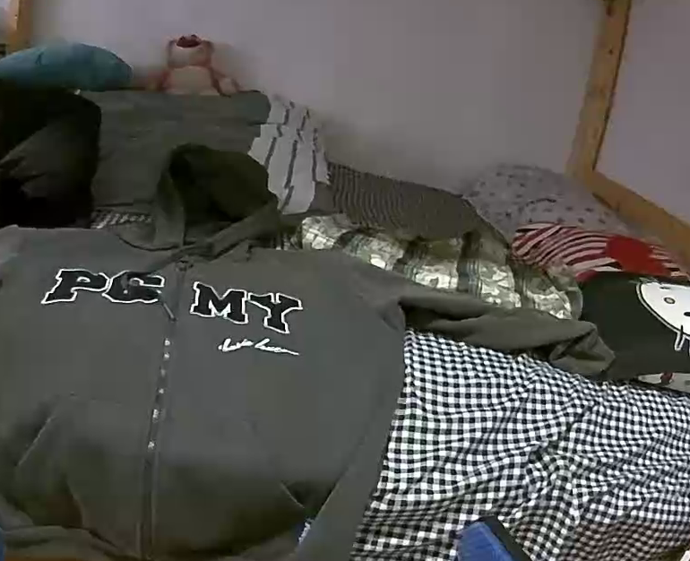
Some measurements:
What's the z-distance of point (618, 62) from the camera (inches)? 64.9 in
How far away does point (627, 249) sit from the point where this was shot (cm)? 113.8 cm
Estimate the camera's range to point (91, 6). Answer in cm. 156.1 cm
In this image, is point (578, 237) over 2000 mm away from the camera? No
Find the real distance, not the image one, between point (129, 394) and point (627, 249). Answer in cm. 104.8 cm
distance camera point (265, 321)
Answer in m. 0.714 m
